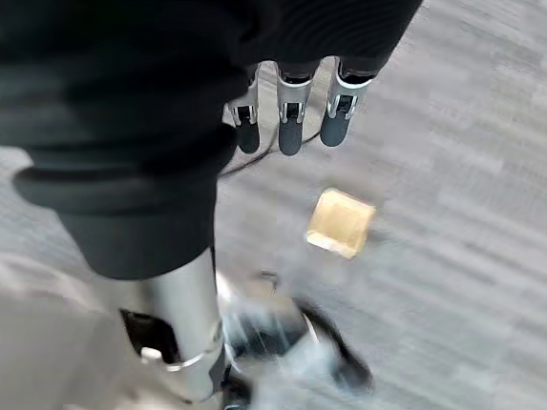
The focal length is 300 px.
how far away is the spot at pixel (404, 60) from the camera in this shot about 74.6 centimetres
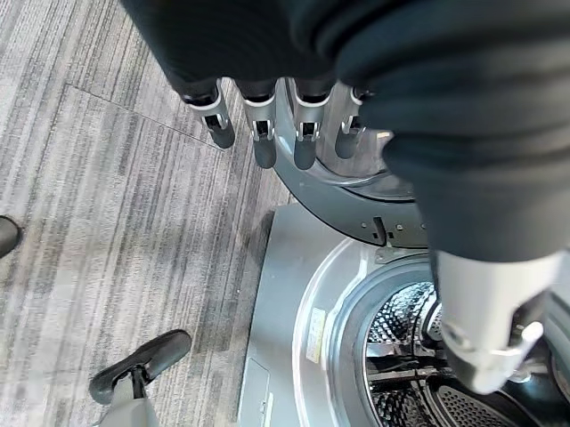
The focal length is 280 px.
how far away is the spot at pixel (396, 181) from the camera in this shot about 32.6 centimetres
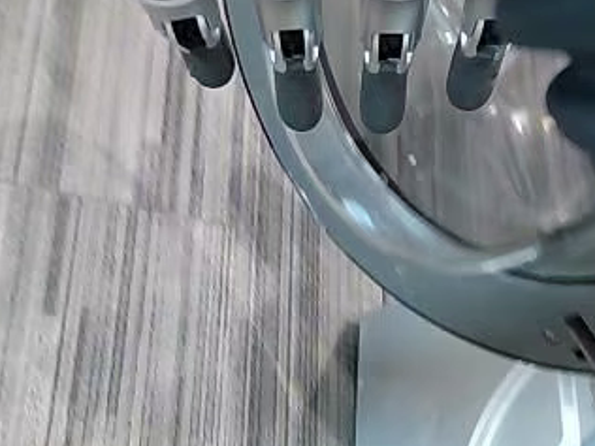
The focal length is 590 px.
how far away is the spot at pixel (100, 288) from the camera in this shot about 62.2 centimetres
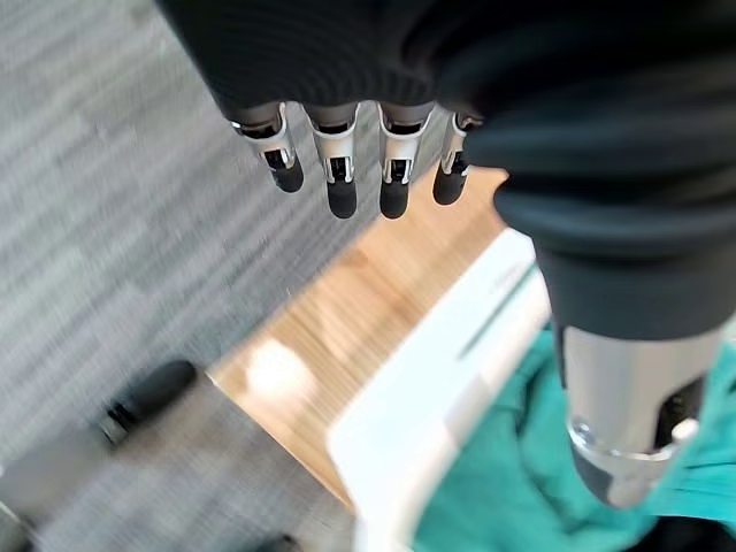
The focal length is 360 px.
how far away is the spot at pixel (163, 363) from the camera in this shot about 62.7 centimetres
